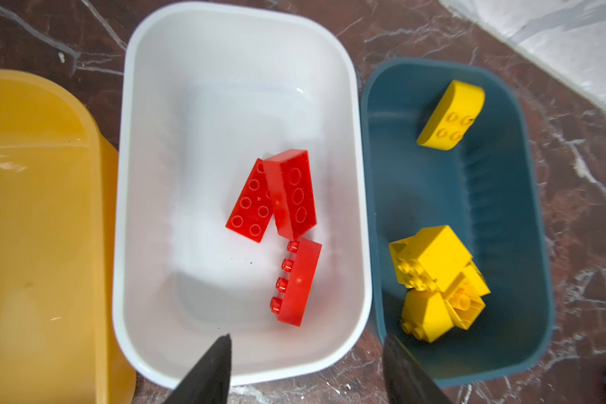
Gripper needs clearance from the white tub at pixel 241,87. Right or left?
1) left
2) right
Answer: 2
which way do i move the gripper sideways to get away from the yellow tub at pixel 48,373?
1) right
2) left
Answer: 1
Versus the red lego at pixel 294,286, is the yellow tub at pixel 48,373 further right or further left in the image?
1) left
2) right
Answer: 1
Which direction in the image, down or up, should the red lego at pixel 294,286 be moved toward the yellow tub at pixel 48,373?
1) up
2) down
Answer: 2
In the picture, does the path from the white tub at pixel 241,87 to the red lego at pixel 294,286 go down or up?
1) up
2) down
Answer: 2
